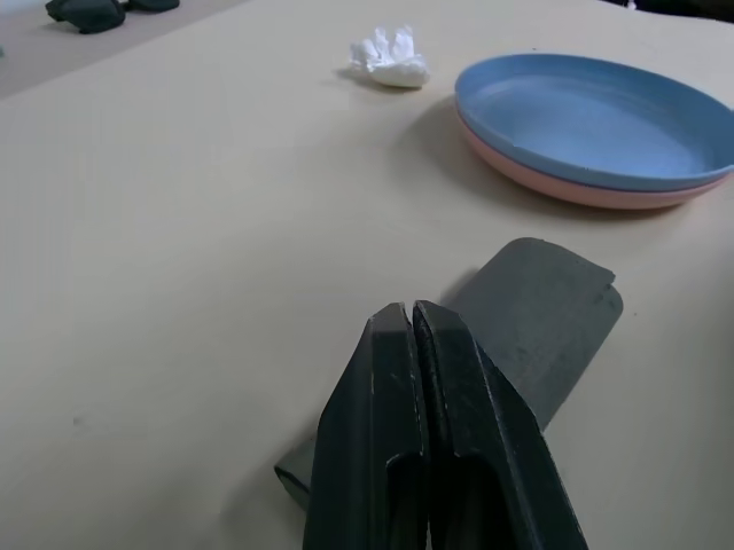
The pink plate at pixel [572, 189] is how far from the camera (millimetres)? 261 mm.
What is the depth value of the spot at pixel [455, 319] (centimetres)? 8.3 cm or so.
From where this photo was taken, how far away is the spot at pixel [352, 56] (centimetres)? It's roughly 40.8 cm from the lens.
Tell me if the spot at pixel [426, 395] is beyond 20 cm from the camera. no
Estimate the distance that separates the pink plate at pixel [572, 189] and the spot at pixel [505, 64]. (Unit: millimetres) Somewhere around 160 mm.
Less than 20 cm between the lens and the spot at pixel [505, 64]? no
